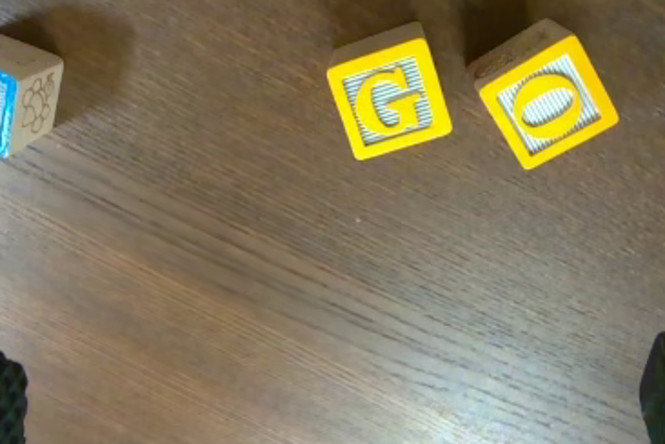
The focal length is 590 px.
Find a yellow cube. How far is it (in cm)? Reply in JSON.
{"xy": [538, 82], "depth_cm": 16.7}
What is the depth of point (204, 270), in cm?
24.2
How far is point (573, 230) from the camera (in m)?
0.216
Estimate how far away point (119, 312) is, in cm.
25.5
